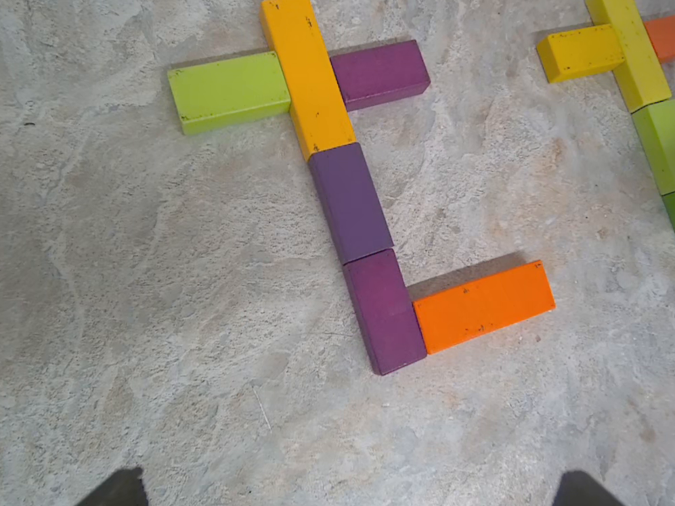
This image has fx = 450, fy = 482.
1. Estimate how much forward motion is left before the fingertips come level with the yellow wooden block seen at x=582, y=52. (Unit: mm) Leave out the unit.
276
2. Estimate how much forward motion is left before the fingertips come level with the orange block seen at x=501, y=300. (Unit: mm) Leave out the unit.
155
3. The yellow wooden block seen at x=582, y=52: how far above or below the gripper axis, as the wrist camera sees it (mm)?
up: 48
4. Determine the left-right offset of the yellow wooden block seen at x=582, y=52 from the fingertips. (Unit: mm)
right: 161
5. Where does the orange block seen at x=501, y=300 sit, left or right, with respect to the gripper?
right
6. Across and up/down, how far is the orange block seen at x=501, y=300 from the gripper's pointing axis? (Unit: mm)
right: 85; down: 65
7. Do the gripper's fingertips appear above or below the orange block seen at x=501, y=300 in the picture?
below
